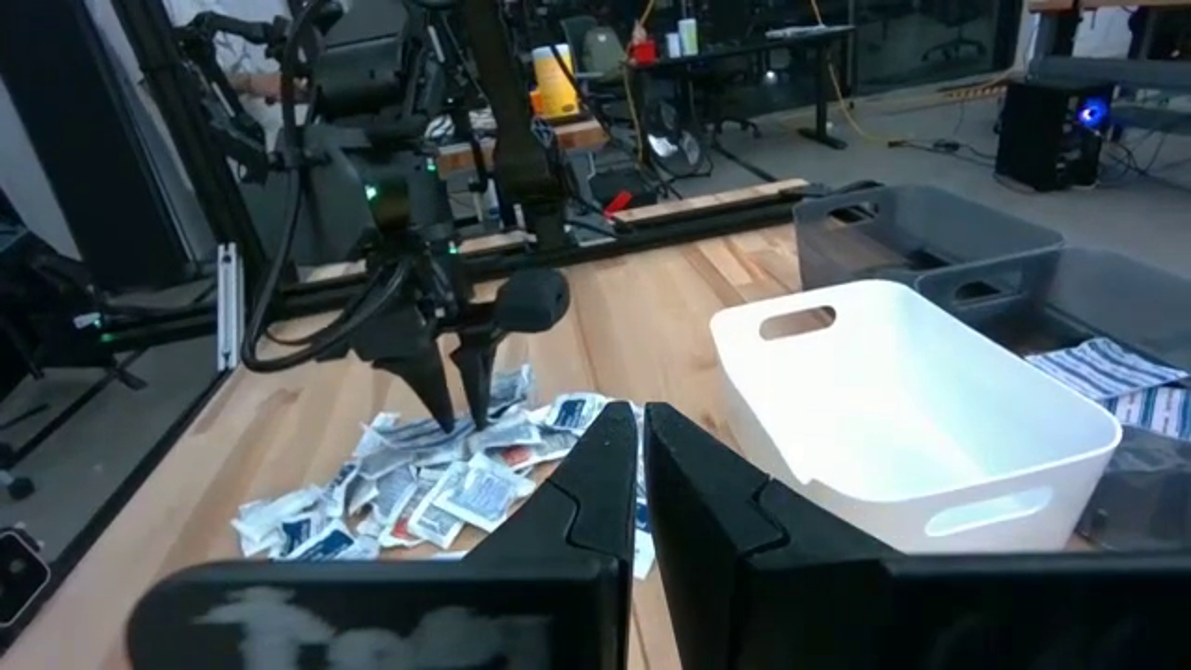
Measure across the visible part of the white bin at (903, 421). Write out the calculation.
Physical span ≈ 21.4 cm
Opposite edges: (724, 310), (1072, 525)
Span in the image = √((1072 − 724)² + (525 − 310)²) = 409 px
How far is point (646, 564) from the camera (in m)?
0.333
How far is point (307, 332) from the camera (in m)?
0.716
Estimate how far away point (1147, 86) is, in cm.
257.1
